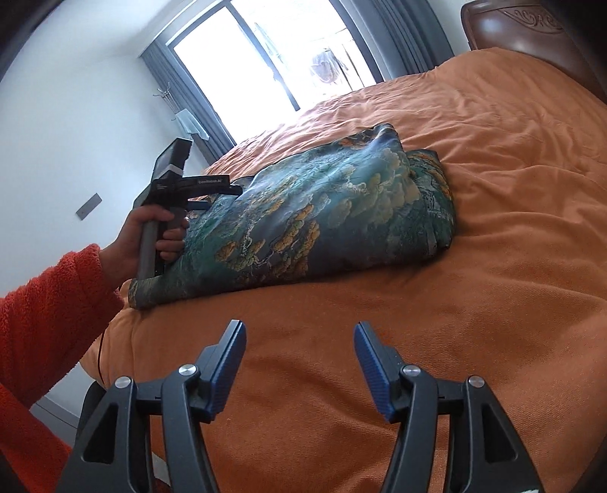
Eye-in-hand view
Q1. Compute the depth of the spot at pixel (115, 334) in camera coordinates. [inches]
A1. Depth: 15 in.

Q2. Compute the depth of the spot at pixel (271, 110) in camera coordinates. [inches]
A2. Depth: 95 in.

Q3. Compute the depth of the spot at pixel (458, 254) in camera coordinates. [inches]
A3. Depth: 6 in.

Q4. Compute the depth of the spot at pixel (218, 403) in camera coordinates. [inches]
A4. Depth: 3 in.

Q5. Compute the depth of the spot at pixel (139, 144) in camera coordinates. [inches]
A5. Depth: 66 in.

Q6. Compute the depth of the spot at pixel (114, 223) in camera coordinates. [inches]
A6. Depth: 57 in.

